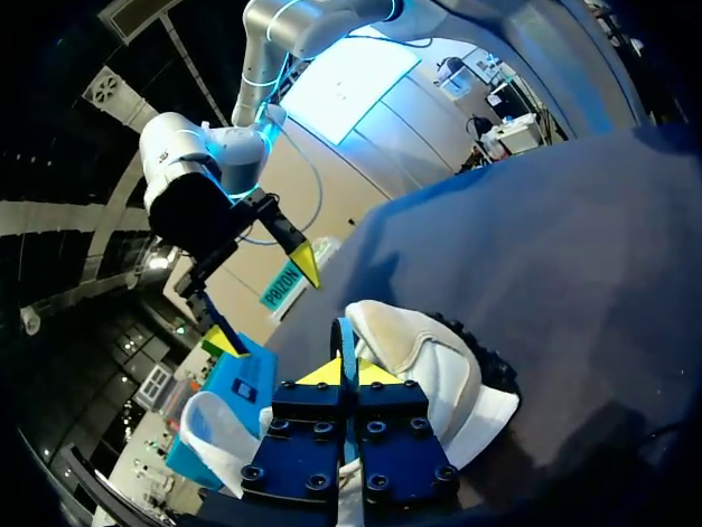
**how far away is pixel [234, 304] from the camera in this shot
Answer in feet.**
7.6

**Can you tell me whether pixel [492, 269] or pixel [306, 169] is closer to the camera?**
pixel [492, 269]

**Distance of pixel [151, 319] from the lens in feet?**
18.2

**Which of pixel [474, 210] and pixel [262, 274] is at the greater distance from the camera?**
pixel [262, 274]

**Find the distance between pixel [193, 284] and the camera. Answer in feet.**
0.6

